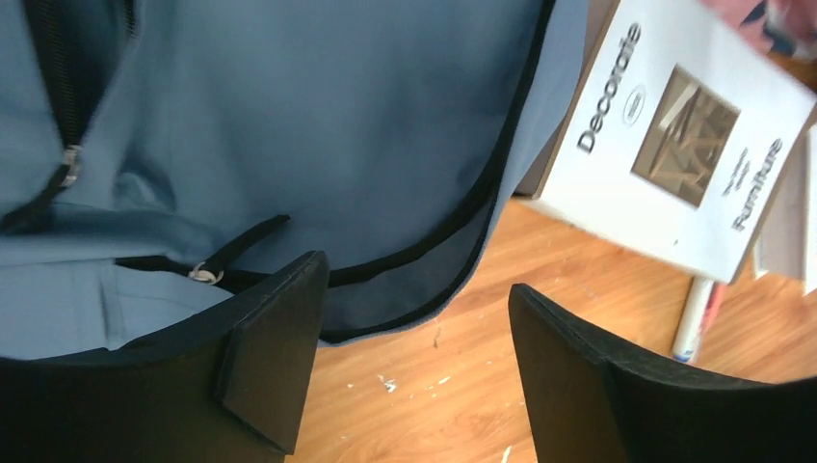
Advance the TCP 0.05 meters along its approach direction: would it remain short of the bag at (x=236, y=135)? yes
How much do the fingers need to go left or right to get in line with the bag at (x=236, y=135)? left: 0.092 meters
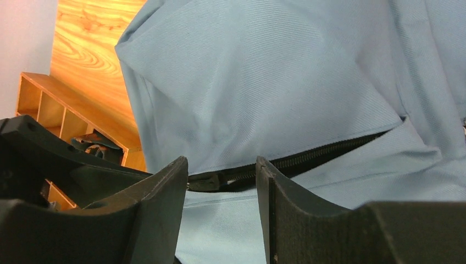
Advance the TCP 0.02 meters along its approach direction: would it remain short of the bag at (x=272, y=79)? yes
How much do the fingers need to go left or right to get in line with the bag at (x=272, y=79)? right: 0.035 meters
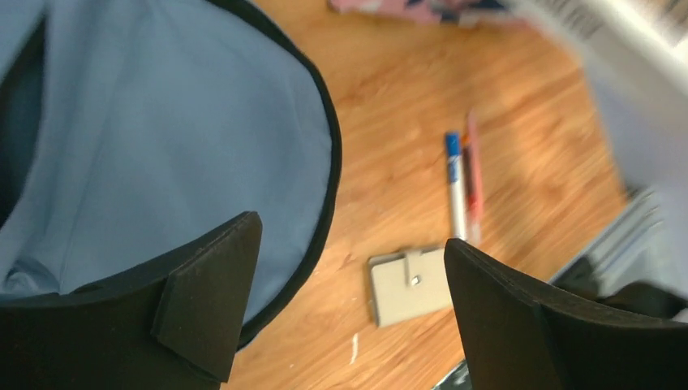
Advance the TCP 0.2 meters along its approach direction: would it remain short of the bag at (x=170, y=127)? no
How much do the fingers need to go left or right to get in line with the bag at (x=170, y=127)? left: 0.138 meters
